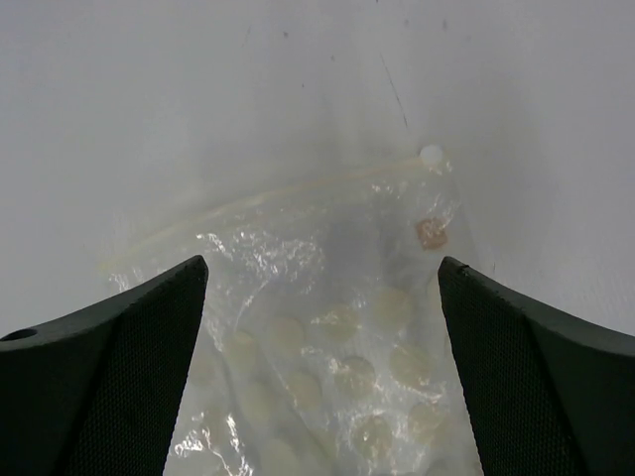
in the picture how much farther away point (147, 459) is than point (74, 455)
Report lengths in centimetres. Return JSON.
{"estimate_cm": 2.5}
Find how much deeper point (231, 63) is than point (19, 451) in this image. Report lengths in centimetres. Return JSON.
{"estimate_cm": 25.5}
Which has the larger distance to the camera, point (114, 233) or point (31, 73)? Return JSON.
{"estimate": "point (31, 73)"}
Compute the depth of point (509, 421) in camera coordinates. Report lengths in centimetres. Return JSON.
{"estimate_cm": 9.1}
